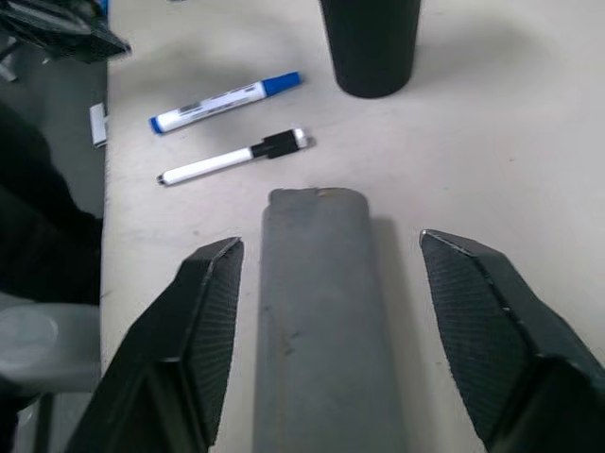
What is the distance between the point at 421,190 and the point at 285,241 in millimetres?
90

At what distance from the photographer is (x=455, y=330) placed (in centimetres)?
8.2

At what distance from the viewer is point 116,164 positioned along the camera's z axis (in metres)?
0.309

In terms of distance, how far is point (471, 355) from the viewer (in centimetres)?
7.4

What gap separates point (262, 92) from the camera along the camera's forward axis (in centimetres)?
30.8

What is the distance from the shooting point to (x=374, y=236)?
21.5 centimetres

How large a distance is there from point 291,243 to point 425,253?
107 millimetres

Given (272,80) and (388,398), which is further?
(272,80)

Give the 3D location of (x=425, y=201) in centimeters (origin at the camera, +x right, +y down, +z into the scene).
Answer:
(7.7, -1.5, 22.4)

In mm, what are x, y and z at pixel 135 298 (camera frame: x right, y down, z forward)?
(-99, 45, 230)

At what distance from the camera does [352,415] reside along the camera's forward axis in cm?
15.0

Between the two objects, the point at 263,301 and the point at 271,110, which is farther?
the point at 271,110

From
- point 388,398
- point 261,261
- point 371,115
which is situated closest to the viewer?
point 388,398

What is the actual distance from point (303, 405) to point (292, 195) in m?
0.113

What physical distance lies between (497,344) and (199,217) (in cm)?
21.6

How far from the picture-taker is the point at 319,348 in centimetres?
16.9

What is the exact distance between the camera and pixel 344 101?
291 mm

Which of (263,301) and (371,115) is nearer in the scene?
(263,301)

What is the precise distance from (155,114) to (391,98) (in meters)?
0.207

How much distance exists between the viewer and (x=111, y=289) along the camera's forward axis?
0.780ft

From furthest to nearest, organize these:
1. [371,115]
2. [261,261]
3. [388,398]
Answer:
[371,115] → [261,261] → [388,398]

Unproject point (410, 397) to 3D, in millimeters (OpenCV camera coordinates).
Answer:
(51, 77, 166)

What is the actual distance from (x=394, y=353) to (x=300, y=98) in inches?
8.34
